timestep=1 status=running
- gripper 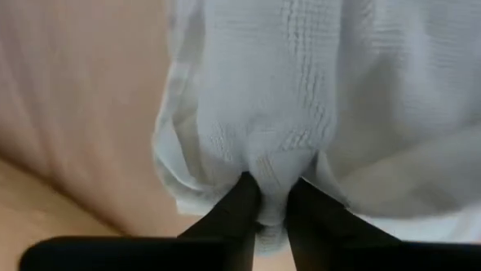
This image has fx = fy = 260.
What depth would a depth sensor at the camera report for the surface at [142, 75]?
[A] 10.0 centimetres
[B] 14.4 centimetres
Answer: B
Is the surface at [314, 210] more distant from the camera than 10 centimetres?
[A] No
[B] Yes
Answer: A
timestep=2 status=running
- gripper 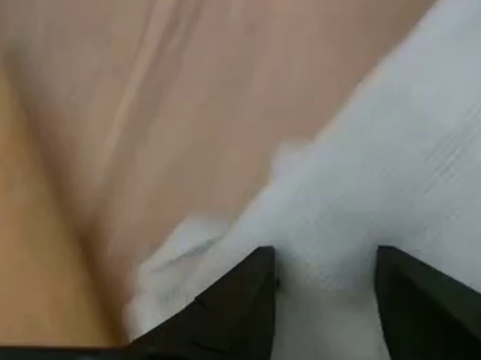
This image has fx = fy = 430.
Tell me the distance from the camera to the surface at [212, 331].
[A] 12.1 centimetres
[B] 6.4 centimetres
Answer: B
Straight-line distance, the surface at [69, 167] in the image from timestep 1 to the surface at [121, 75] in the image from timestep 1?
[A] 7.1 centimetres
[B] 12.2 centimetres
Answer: A
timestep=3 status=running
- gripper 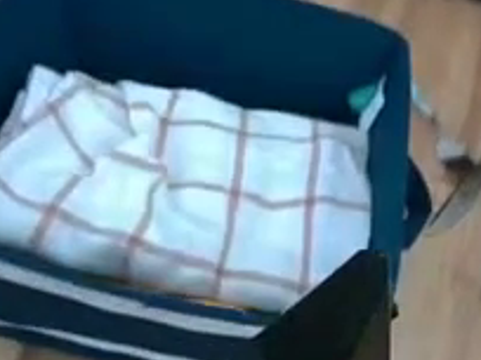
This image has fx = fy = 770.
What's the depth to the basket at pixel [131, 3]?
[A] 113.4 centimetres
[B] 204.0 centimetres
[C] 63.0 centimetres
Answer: C
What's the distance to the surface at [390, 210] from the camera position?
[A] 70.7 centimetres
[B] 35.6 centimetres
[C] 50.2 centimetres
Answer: C
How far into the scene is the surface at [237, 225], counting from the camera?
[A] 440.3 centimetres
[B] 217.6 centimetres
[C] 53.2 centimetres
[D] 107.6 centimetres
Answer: C
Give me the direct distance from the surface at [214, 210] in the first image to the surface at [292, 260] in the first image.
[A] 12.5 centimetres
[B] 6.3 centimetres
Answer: A
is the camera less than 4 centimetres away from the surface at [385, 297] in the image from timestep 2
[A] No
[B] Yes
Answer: A
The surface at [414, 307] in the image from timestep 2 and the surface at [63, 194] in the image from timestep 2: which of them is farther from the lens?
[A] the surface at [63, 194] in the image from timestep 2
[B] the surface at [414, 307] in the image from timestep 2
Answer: A
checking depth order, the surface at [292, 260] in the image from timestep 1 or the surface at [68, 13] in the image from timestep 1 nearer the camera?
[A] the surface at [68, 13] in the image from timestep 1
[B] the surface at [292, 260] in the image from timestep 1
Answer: A
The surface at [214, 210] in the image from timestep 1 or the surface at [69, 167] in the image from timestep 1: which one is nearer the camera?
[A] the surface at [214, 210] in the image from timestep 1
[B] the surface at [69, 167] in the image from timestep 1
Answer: A
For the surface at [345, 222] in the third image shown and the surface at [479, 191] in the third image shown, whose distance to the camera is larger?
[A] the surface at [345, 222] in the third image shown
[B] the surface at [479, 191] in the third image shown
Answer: B
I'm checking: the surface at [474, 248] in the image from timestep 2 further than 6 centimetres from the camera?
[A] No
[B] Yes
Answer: B
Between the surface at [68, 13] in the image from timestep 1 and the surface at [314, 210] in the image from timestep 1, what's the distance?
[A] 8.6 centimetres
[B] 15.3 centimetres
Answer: B
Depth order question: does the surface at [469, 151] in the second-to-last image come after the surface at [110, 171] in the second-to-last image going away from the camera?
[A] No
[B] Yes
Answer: A
